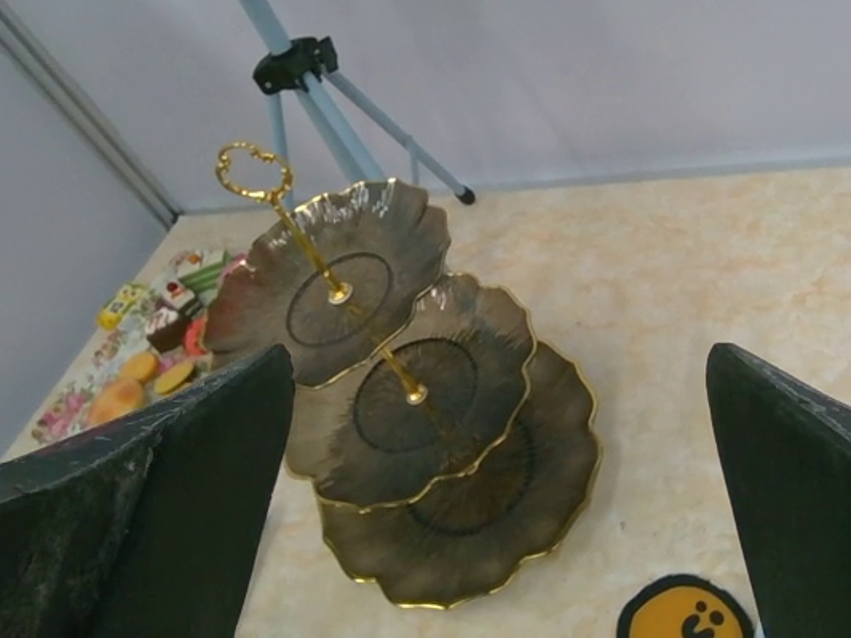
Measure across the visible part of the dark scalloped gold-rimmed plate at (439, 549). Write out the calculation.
Actual size ~ 22.2 cm
Edge pixels: (361, 581), (594, 412)
Size in pixels = sqrt((594 - 361)**2 + (581 - 412)**2) = 288 px
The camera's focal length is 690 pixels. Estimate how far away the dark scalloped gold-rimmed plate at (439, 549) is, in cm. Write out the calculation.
Distance = focal length * actual size / size in pixels = 690 * 22.2 / 288 = 53.2 cm
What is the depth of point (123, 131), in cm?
96.5
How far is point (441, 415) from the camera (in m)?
0.499
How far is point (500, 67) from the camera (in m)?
0.766
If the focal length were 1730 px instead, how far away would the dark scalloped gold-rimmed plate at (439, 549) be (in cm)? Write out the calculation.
Distance = focal length * actual size / size in pixels = 1730 * 22.2 / 288 = 133.4 cm
